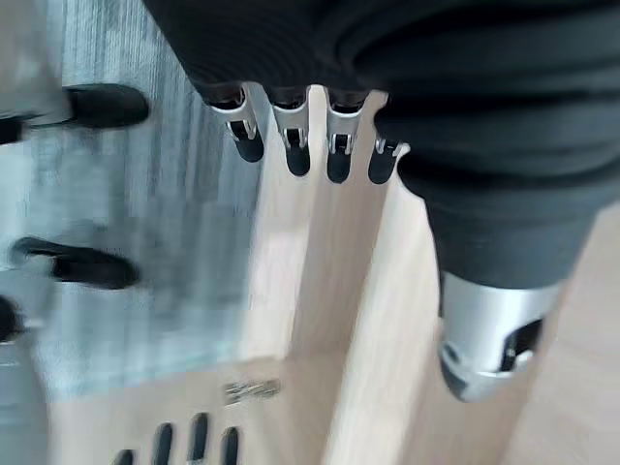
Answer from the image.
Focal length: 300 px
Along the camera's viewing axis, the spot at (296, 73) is 71mm out.
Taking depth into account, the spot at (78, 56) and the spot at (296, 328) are 596mm apart.
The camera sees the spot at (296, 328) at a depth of 644mm.
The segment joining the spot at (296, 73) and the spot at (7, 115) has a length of 524mm.
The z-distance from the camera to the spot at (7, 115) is 388mm.
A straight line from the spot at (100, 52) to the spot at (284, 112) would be 533mm long.
